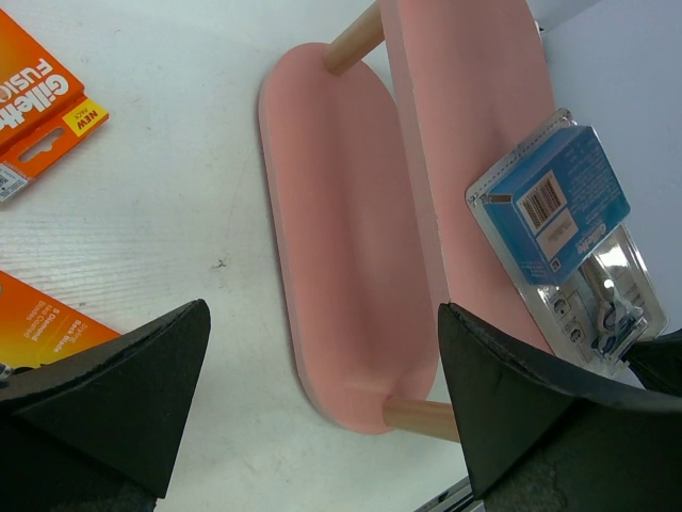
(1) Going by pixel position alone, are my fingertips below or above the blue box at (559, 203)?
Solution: The fingertips appear below the blue box at (559, 203) in the image.
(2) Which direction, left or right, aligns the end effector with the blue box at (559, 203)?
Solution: The answer is right.
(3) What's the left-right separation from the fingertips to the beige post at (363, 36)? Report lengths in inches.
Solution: Maybe 0.9 inches right.
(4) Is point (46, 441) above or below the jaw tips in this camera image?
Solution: In the camera image, point (46, 441) is below the jaw tips.
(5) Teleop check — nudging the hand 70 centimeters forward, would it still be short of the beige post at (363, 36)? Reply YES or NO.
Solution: NO
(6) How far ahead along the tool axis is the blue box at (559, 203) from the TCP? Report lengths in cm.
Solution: Roughly 12.2 centimeters ahead of the tips.
